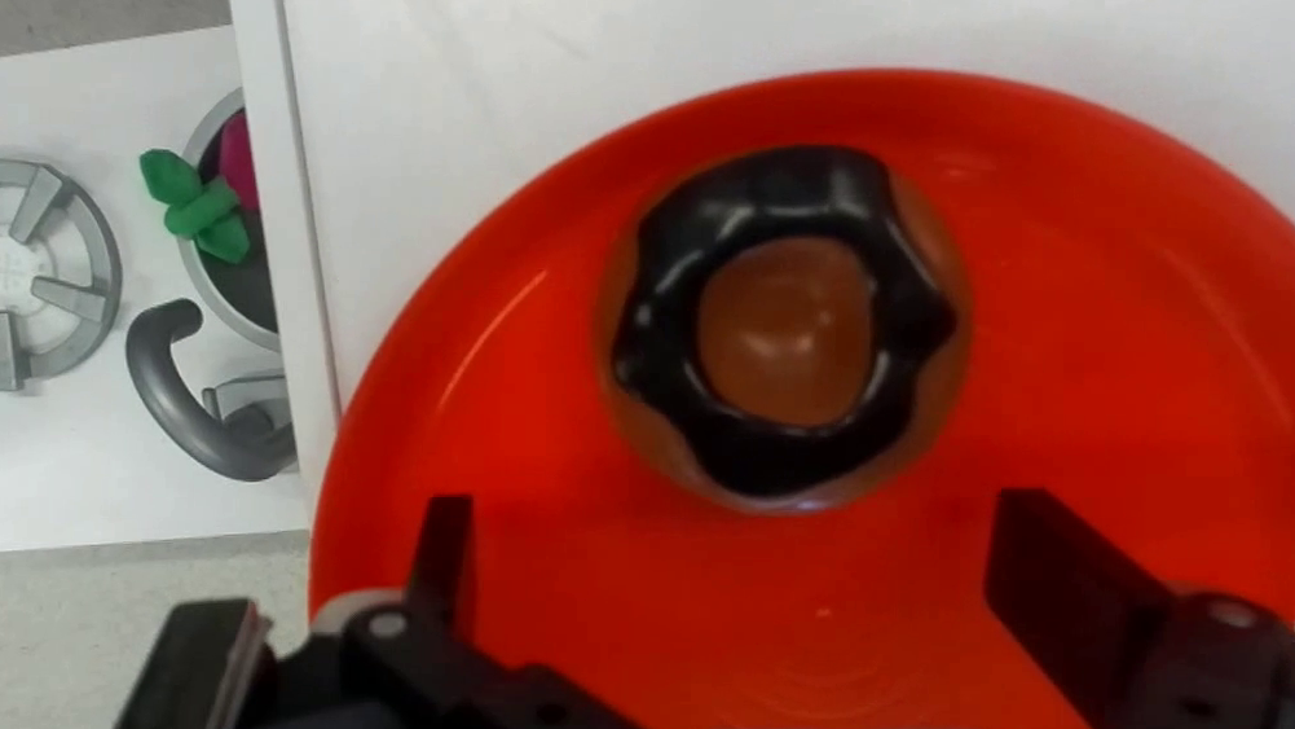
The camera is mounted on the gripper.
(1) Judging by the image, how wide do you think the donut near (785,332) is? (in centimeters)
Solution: 5.8 cm
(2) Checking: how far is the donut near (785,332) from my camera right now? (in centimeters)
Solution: 14.8 cm
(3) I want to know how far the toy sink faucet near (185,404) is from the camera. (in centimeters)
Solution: 42.9 cm
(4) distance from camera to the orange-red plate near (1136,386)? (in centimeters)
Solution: 16.3 cm
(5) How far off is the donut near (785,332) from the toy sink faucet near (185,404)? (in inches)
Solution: 13.7 in
